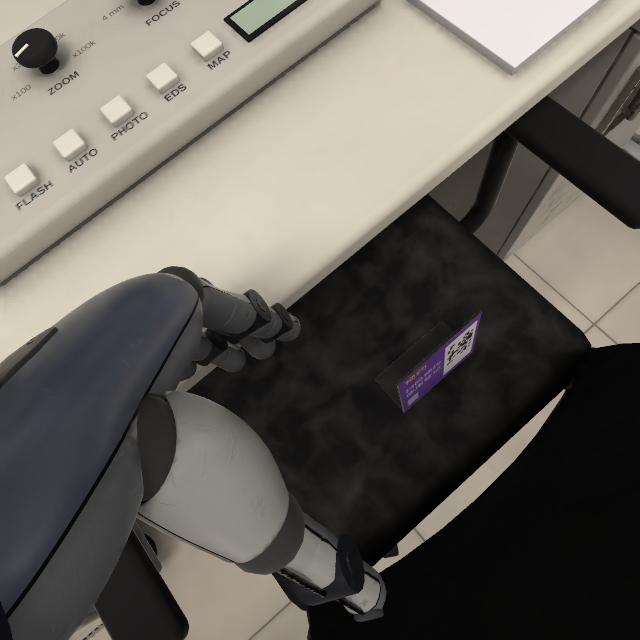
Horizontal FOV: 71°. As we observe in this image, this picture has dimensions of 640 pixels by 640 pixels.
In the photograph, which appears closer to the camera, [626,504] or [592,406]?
[626,504]

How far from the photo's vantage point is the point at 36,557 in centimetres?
6.4

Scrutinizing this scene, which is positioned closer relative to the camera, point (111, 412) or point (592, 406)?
point (111, 412)

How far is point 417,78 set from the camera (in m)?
0.33

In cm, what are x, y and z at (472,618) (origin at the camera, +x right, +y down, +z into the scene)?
(9.9, 19.3, 28.8)

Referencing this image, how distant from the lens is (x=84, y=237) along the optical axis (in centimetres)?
32.2

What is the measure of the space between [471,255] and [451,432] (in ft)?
0.73

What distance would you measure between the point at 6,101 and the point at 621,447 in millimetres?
523

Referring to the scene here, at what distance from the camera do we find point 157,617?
34.8 cm

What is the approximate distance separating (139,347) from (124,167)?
0.837 feet

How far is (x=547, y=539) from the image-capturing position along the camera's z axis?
1.006 ft

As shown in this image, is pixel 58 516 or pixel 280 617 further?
pixel 280 617

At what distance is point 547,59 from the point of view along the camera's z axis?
0.32m

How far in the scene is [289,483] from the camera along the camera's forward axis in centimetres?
50.9

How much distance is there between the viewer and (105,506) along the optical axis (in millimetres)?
75

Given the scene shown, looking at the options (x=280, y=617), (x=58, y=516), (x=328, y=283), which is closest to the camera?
(x=58, y=516)

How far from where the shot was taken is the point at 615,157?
0.42m

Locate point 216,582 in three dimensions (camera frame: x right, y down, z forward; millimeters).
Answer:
(-218, 553, 939)

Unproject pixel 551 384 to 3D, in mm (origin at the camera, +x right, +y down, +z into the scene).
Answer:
(267, 74, 514)

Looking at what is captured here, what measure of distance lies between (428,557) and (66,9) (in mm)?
565

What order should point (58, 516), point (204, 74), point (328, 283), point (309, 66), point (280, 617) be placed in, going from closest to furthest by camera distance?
point (58, 516), point (204, 74), point (309, 66), point (328, 283), point (280, 617)

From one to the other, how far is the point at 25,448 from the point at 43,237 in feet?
0.94

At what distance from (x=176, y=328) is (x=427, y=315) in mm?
468
